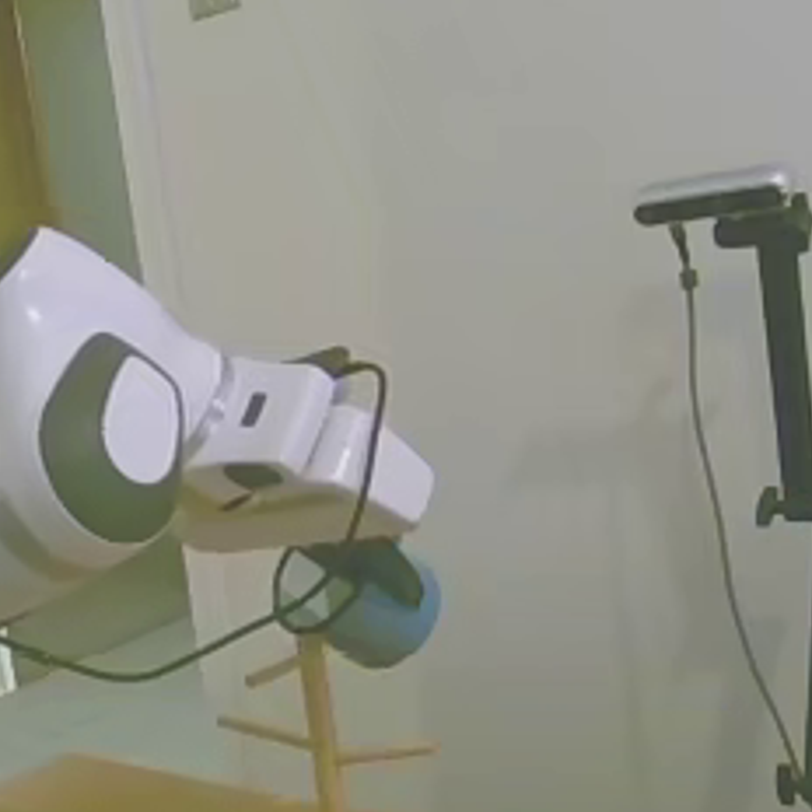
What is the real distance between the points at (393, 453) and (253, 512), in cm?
10.9
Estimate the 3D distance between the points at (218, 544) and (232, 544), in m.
0.012
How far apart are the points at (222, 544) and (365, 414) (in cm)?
17.1
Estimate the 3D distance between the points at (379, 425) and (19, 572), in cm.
21.0
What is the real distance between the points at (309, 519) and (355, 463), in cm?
7.5
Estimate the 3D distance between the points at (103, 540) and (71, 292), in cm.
13.0
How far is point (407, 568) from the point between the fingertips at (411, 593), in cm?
2.3
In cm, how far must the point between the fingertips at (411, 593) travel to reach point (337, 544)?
8.1
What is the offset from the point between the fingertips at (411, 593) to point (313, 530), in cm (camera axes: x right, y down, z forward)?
-6.6, -3.7, -8.1
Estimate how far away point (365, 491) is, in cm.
73.4
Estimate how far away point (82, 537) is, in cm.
65.0
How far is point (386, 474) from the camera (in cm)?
74.1
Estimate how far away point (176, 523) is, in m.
0.871
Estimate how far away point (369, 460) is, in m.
0.736
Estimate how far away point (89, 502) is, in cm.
64.2
